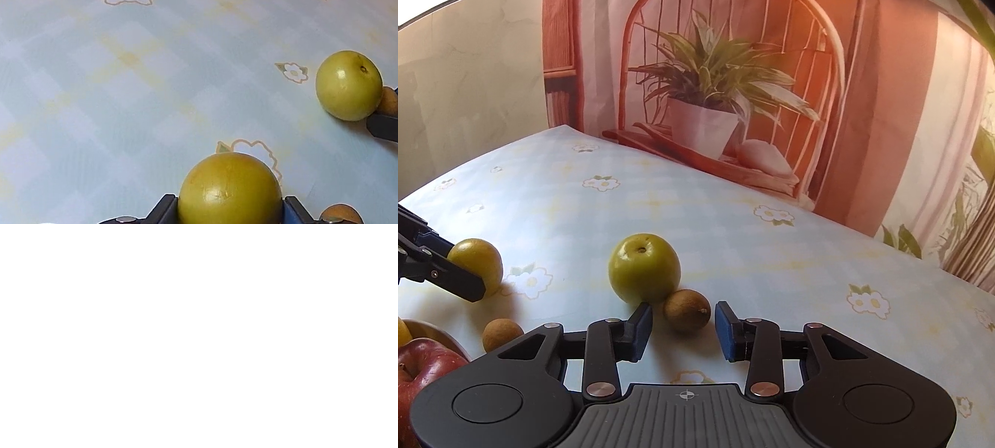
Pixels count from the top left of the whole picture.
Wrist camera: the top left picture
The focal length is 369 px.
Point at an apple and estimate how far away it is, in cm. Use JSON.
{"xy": [349, 84], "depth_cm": 22.5}
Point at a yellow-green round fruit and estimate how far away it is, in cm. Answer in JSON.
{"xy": [231, 205], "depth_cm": 13.1}
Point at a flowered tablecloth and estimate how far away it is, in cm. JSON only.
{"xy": [63, 60], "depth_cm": 20.7}
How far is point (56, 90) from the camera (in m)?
0.19
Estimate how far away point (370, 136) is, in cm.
25.4
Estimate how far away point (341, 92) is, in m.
0.23
